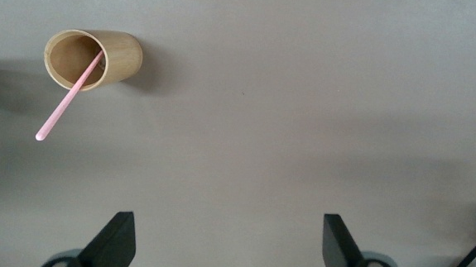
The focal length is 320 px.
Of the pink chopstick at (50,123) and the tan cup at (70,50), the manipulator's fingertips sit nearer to the pink chopstick.
